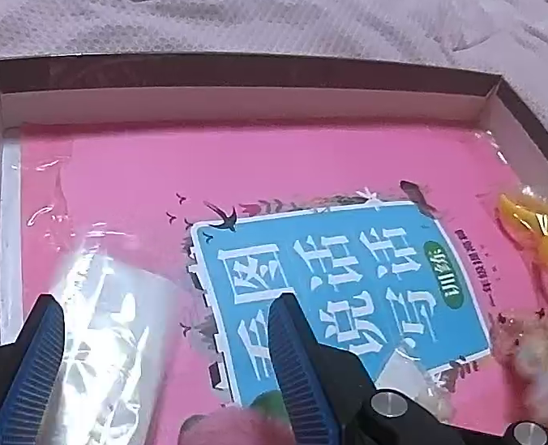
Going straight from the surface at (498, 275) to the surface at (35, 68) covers 238 millimeters.
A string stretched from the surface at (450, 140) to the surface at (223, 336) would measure 198 millimeters.
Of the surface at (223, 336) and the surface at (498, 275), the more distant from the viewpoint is the surface at (498, 275).
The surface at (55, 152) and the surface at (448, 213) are 195 millimeters apart.
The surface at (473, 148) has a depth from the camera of 298 millimeters.
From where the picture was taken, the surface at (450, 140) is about 295 millimeters away.
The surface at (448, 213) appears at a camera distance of 251 millimeters.
